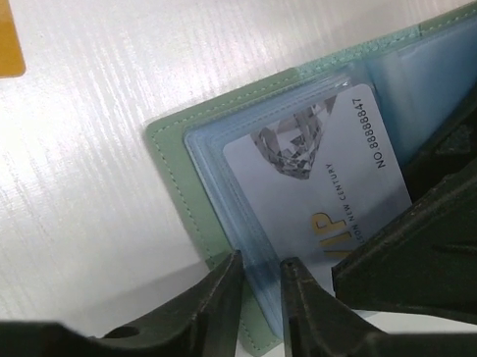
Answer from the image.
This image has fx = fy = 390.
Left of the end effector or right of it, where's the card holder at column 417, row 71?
To center on the card holder at column 417, row 71, the arm must translate right.

